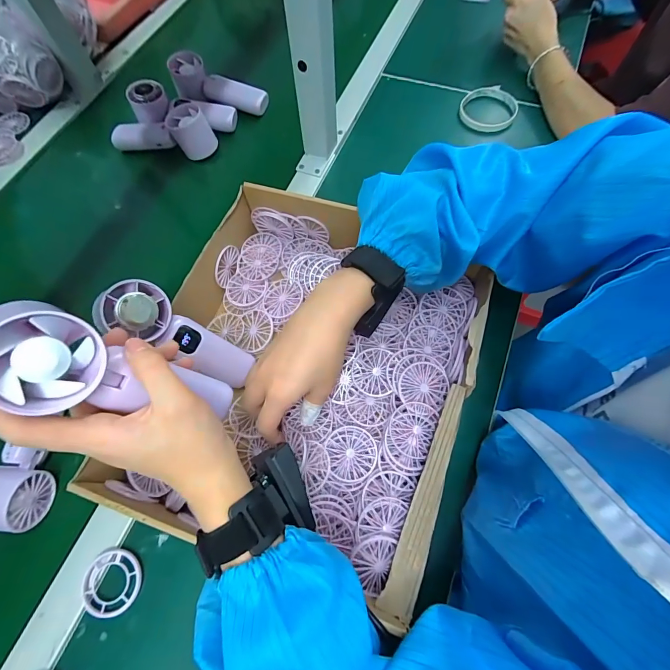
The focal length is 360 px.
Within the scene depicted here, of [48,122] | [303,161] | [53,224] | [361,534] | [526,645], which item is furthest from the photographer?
[53,224]

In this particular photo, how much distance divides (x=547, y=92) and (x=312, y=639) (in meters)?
0.711

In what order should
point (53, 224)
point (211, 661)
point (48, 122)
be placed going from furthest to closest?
point (53, 224) → point (48, 122) → point (211, 661)

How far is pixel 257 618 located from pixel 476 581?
171 mm

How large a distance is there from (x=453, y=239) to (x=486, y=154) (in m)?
0.095

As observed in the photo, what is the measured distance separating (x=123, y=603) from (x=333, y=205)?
0.442 m

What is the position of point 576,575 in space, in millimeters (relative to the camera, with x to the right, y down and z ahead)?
(134, 133, 199)

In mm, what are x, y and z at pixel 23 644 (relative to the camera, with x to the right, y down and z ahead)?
(-278, 277, 320)

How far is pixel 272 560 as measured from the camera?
0.223m

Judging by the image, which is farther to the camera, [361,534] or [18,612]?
[18,612]

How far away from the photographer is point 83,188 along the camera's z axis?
738 mm

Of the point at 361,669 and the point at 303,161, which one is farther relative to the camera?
the point at 303,161

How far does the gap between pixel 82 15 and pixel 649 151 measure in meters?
0.843

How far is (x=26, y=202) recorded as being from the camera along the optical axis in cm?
75.3

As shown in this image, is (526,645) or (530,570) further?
(530,570)

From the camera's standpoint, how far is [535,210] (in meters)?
0.287

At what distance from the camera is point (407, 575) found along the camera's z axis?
0.279 meters

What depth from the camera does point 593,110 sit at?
492 mm

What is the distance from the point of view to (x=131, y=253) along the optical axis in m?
0.685

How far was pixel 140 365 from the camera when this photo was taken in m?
0.214

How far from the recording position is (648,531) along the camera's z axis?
0.146m

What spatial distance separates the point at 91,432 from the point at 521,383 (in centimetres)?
35.4

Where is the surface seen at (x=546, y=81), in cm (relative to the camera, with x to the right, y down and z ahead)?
(31.6, -37.8, 53.4)
